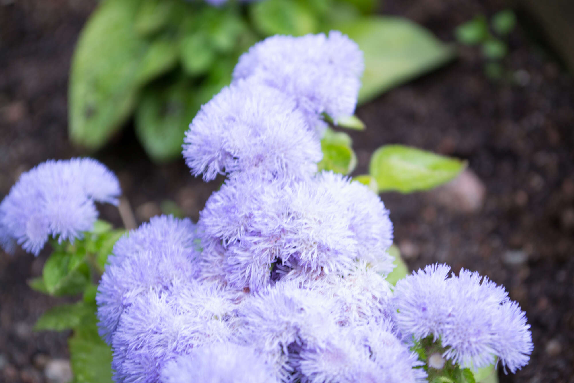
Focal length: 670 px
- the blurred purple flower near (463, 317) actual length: 0.030 m
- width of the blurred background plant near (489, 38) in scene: 0.024 m
